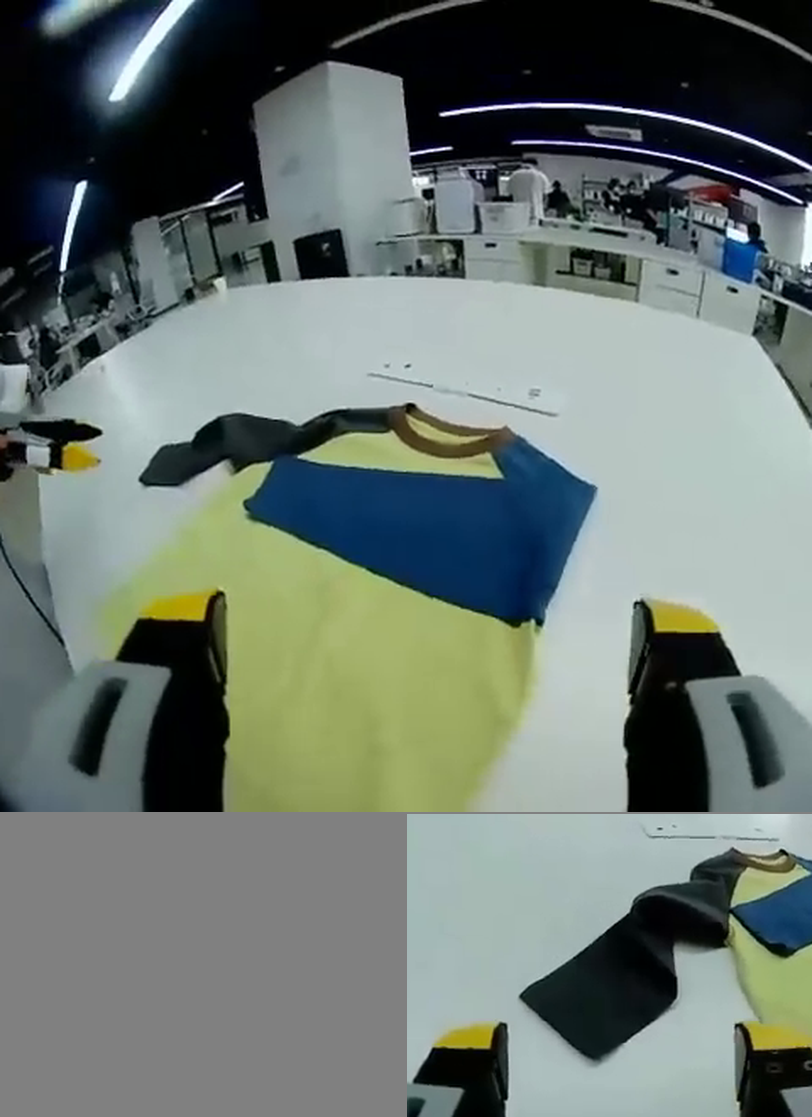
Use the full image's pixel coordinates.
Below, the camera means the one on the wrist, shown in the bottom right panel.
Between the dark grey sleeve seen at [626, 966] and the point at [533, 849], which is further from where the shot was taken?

The point at [533, 849]

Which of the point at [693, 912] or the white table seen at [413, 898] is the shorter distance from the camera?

The point at [693, 912]

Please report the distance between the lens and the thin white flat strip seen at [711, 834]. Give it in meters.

0.483 meters

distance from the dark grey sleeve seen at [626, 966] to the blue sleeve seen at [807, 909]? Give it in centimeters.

27.0 centimeters

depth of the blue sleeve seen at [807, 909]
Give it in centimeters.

32.2 centimeters

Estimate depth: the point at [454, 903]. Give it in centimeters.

32.2 centimeters

